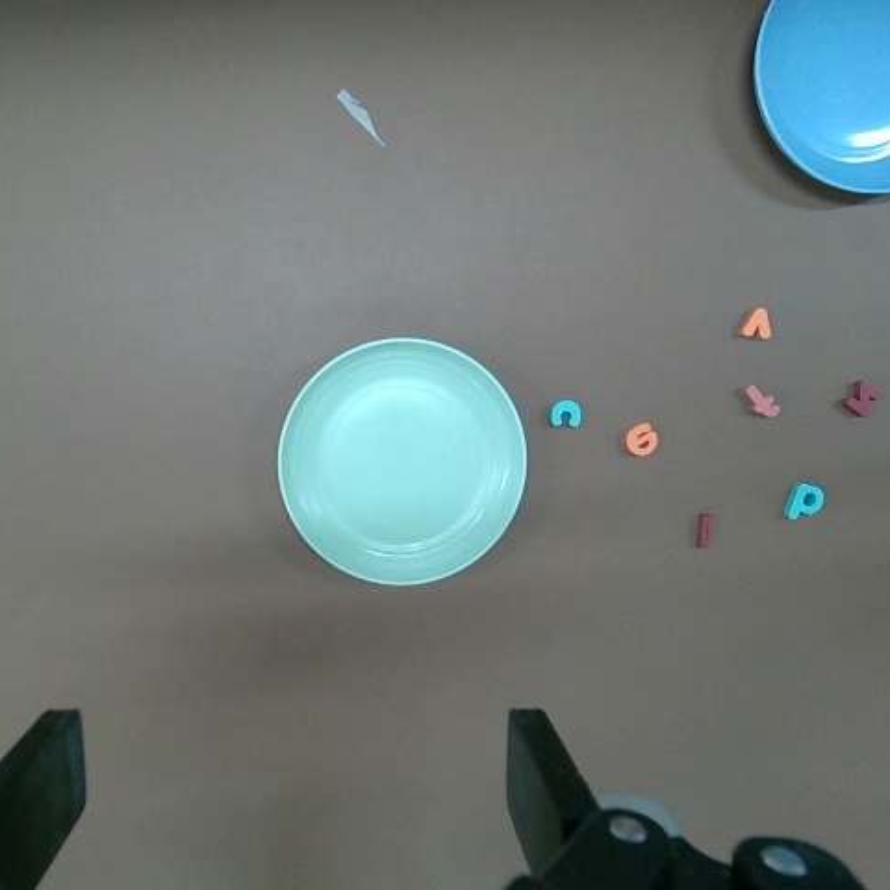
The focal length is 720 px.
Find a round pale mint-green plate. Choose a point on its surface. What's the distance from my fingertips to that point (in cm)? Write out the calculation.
Where the fingertips would meet: pixel (298, 724), depth ≈ 16.4 cm
Round pale mint-green plate: pixel (401, 440), depth ≈ 58.9 cm
Ahead = object depth − fingertip depth = 58.9 − 16.4 = 42.5 cm
Right of the fingertips ≈ 5.8 cm
Down from the fingertips ≈ -7.3 cm
Distance = √(ahead² + right² + down²) = √(42.5² + 5.8² + (-7.3)²) = 43.5 cm
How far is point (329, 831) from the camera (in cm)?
62.9
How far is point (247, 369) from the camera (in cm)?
58.6
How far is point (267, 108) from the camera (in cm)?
56.4
